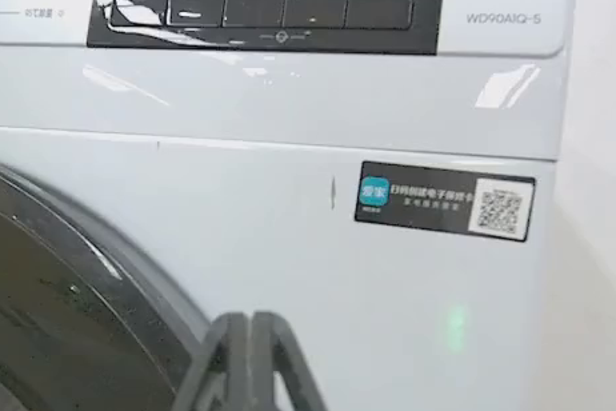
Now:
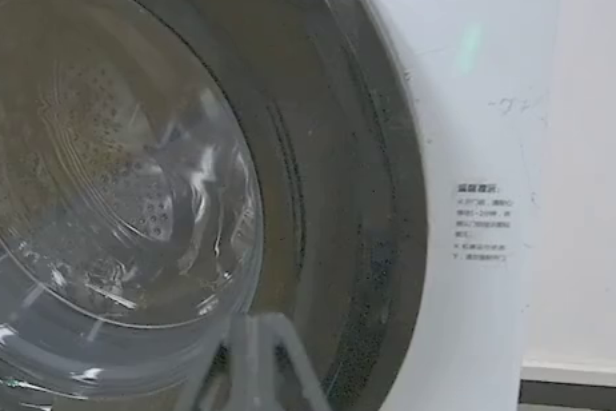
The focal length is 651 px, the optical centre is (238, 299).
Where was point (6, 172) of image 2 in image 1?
out of view
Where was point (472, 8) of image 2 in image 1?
out of view
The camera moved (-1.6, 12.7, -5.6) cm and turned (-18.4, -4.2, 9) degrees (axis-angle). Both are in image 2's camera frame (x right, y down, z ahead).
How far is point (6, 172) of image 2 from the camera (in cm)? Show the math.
Match in image 1: out of view, so can't triangulate
Depth by eye ≈ 50.3 cm
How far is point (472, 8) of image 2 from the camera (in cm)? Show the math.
Match in image 1: out of view, so can't triangulate
Depth by eye ≈ 32.3 cm
